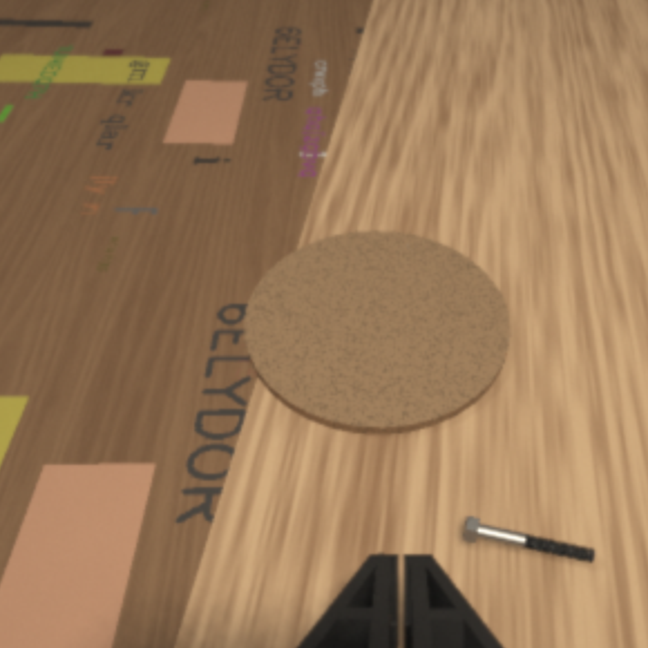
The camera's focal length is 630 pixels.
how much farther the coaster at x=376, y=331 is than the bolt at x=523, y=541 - 5cm
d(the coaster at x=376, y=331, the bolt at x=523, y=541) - 8cm
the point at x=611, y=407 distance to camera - 19cm
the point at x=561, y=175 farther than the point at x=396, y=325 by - 6cm
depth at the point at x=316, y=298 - 22cm
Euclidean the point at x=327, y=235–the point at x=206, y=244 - 5cm
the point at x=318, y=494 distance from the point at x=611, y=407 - 9cm
